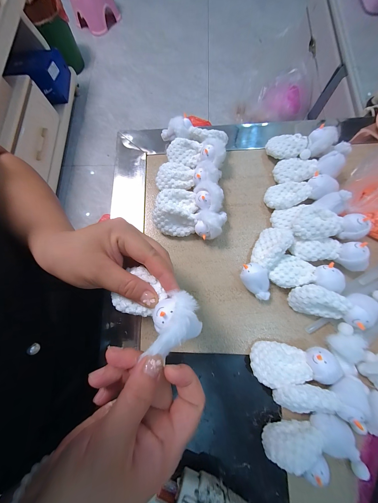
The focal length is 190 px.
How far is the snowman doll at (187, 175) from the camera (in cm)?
26.3
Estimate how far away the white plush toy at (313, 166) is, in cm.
25.2
